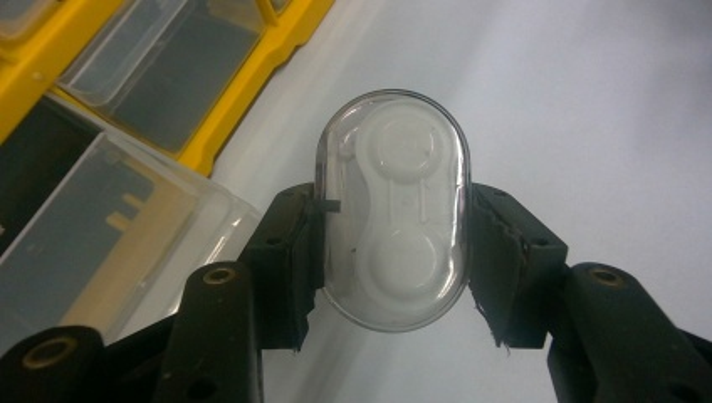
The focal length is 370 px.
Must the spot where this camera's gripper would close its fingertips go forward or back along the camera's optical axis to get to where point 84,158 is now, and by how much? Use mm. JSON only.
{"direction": "forward", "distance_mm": 24}

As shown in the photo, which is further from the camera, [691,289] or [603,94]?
[603,94]

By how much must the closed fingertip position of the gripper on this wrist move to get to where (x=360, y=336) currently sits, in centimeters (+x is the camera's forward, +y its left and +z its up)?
(8.6, 0.7, -6.6)

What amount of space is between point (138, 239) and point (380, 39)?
20.9cm

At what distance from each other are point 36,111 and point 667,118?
35.2 cm

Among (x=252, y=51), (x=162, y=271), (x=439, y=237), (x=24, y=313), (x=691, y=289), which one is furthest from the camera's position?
(x=252, y=51)

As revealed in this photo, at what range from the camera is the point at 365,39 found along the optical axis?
0.876 feet

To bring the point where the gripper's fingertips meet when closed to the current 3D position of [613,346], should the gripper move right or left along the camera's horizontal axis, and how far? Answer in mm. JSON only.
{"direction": "right", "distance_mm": 26}

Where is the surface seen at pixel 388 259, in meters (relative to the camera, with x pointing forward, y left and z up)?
(0.081, -0.007, -0.013)

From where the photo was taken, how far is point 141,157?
6.24 inches

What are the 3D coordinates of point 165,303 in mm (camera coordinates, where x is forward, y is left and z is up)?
(217, 114, -61)

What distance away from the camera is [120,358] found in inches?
2.40

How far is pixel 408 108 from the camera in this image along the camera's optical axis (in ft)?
0.279

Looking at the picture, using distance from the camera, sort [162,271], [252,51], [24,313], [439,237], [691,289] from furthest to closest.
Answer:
[252,51]
[162,271]
[691,289]
[24,313]
[439,237]

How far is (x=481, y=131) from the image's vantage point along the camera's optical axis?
23.1cm

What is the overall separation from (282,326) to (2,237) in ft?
0.749

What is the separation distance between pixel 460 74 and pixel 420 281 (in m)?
0.204

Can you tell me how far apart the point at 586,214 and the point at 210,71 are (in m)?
0.236

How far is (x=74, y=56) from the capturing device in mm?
143

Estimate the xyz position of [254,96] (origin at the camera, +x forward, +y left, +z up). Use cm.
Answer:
(26.3, 7.4, 7.6)

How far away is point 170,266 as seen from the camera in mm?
225

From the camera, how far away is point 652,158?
0.692 feet

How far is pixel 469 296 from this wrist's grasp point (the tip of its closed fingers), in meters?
0.109

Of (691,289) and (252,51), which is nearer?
(691,289)

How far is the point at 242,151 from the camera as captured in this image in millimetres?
248

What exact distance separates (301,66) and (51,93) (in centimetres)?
15.8

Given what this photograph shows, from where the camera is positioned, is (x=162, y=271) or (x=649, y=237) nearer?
(x=649, y=237)
